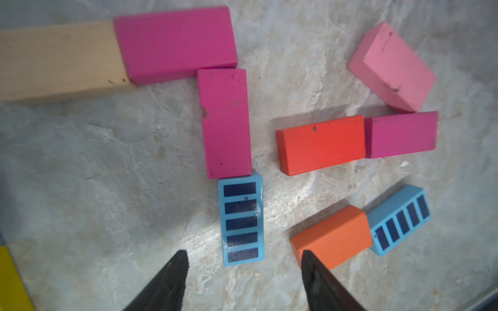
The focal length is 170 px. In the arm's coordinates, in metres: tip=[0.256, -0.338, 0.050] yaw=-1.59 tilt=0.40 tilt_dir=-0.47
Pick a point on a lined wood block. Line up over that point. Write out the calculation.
Lined wood block: at (61, 62)
Spot straight below the gripper: (239, 235)
Error right in the picture ≈ -0.091 m
Error up in the picture ≈ 0.096 m
Picture right, in the arm's axes = (cos(yaw), sin(yaw)) = (cos(-1.59), sin(-1.59)) = (-0.019, -1.000)
Picture up, in the arm's axes = (-sin(yaw), cos(yaw)) = (1.000, -0.019)
Move = error right * picture right + error up * picture up = -0.091 * (-0.019, -1.000) + 0.096 * (1.000, -0.019) = (0.098, 0.089) m
Goal = tip + move = (0.256, -0.338) + (0.098, 0.089) = (0.354, -0.249) m
Distance to move = sqrt(0.098^2 + 0.089^2) = 0.132 m
Lined up before the move (within 0.02 m)? 0.132 >= 0.02, so no
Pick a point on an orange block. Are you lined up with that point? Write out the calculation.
Orange block: at (339, 237)
Spot straight below the gripper: (239, 235)
Error right in the picture ≈ 0.077 m
Error up in the picture ≈ -0.011 m
Picture right, in the arm's axes = (cos(yaw), sin(yaw)) = (cos(-1.59), sin(-1.59)) = (-0.019, -1.000)
Picture up, in the arm's axes = (-sin(yaw), cos(yaw)) = (1.000, -0.019)
Move = error right * picture right + error up * picture up = 0.077 * (-0.019, -1.000) + (-0.011) * (1.000, -0.019) = (-0.012, -0.077) m
Goal = tip + move = (0.256, -0.338) + (-0.012, -0.077) = (0.244, -0.415) m
Distance to move = sqrt((-0.012)^2 + (-0.077)^2) = 0.078 m
Lined up (within 0.02 m)? 0.078 >= 0.02, so no
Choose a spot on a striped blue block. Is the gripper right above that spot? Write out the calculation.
Striped blue block: at (403, 213)
Spot straight below the gripper: (239, 235)
Error right in the picture ≈ 0.137 m
Error up in the picture ≈ 0.002 m
Picture right, in the arm's axes = (cos(yaw), sin(yaw)) = (cos(-1.59), sin(-1.59)) = (-0.019, -1.000)
Picture up, in the arm's axes = (-sin(yaw), cos(yaw)) = (1.000, -0.019)
Move = error right * picture right + error up * picture up = 0.137 * (-0.019, -1.000) + 0.002 * (1.000, -0.019) = (-0.001, -0.137) m
Goal = tip + move = (0.256, -0.338) + (-0.001, -0.137) = (0.255, -0.475) m
Distance to move = sqrt((-0.001)^2 + (-0.137)^2) = 0.137 m
Lined up (within 0.02 m)? 0.137 >= 0.02, so no
